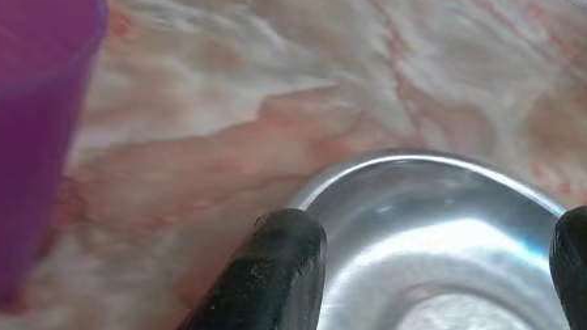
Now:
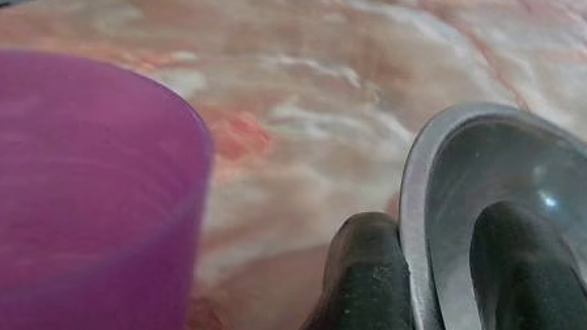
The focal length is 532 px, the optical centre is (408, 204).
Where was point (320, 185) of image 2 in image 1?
[190, 80]
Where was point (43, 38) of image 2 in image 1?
out of view
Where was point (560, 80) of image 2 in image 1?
[428, 12]
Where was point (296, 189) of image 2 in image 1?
[163, 80]
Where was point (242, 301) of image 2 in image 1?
[109, 184]
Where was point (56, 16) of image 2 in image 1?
out of view
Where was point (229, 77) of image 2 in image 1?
out of view
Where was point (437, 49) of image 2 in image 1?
out of view
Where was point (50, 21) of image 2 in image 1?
out of view
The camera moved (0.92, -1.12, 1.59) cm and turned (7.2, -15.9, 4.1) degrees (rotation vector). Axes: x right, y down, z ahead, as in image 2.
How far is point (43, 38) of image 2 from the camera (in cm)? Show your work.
Match in image 1: out of view, so can't triangulate
Estimated depth ≈ 28.1 cm
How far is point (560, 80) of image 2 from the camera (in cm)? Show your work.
Match in image 1: (428, 12)
Lens distortion: small
Without the rotation = (428, 12) rotated by (-7.2, 15.9, -4.1) degrees = (566, 72)
Parallax in y = 72 − 80 = -8 px, too small to triangulate
Estimated depth ≈ 43.8 cm
